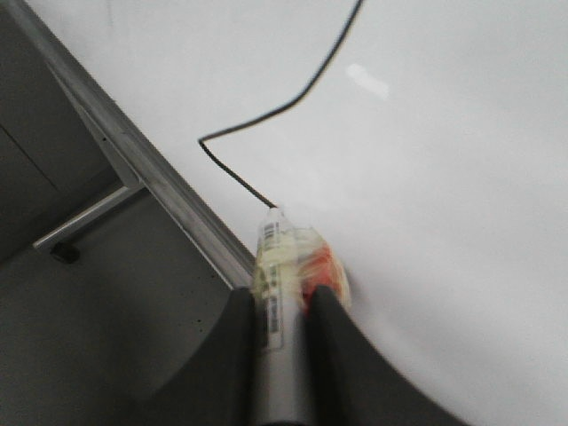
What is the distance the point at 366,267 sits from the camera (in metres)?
0.167

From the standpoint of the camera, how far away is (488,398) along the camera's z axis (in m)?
0.143

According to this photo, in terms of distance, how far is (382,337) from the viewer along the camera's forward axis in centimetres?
16.6

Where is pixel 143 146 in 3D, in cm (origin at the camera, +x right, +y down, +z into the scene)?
(-8.3, -3.3, 25.1)

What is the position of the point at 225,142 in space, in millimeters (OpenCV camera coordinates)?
(-30, -30, 210)

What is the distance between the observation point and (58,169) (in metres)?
1.141

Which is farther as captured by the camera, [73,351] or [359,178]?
[73,351]

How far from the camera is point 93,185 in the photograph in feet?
4.078

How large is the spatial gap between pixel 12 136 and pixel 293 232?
1.062 metres

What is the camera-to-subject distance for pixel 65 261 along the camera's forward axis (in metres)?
1.185

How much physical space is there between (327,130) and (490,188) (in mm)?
65

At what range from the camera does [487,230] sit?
0.139 metres

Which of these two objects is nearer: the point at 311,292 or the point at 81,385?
the point at 311,292

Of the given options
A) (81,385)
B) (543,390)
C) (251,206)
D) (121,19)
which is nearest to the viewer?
(543,390)

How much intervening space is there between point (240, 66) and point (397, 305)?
0.124 metres

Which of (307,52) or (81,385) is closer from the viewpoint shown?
(307,52)

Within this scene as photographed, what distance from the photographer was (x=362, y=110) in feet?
0.537

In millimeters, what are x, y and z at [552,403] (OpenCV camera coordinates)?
(80, 60, 132)

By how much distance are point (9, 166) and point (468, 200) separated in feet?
3.811

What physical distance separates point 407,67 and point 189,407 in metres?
0.129

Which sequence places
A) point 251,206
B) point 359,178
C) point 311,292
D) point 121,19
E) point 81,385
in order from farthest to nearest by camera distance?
point 81,385 > point 121,19 > point 251,206 > point 359,178 > point 311,292

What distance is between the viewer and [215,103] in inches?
8.36

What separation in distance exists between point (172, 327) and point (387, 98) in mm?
1017
